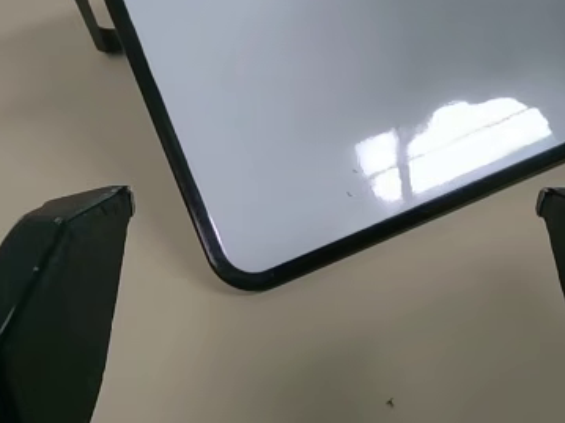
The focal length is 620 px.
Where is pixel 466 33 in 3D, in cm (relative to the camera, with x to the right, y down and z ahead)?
(6.1, -5.9, 20.2)

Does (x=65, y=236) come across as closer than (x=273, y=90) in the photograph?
Yes

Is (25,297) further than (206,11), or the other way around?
(206,11)

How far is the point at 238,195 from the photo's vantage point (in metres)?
0.188

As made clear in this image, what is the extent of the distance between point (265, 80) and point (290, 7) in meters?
0.027

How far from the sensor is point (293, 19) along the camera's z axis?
19.7 cm

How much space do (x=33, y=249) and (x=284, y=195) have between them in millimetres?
121

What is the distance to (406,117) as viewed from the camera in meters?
0.196

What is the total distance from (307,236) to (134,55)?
0.253 feet

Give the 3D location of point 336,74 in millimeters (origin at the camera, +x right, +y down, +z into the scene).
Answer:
(17, -44, 196)

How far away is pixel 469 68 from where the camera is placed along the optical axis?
200 mm

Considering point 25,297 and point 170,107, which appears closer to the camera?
point 25,297

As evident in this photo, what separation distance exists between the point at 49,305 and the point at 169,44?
0.448 ft

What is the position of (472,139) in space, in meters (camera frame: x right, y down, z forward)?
(0.060, -0.023, 0.196)

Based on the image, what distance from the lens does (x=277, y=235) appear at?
187 millimetres

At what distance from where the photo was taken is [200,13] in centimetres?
19.4

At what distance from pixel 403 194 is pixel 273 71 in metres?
0.056

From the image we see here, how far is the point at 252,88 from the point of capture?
193 millimetres

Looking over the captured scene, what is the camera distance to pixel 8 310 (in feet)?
0.213

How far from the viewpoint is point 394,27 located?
0.200 metres

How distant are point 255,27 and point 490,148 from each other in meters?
0.083
